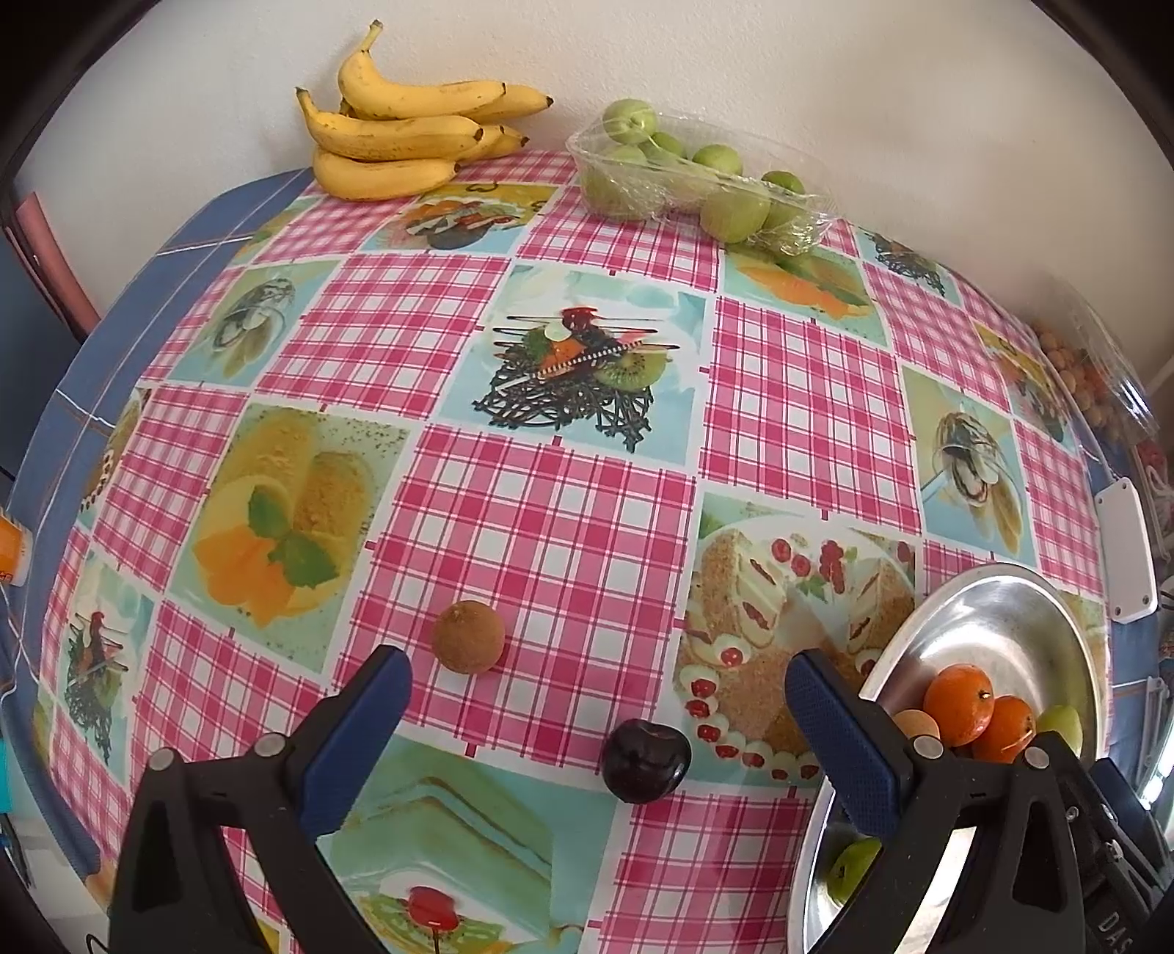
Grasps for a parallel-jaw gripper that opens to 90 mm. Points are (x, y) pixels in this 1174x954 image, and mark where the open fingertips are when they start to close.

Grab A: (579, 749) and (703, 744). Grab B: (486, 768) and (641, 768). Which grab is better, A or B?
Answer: A

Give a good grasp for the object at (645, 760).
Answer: [[588, 809], [694, 707]]

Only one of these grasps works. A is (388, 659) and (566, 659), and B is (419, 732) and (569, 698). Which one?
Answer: A

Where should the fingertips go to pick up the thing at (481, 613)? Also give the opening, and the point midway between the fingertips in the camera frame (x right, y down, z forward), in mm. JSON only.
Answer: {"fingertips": [[415, 638], [536, 644]], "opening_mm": 45, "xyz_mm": [-43, 44, 152]}

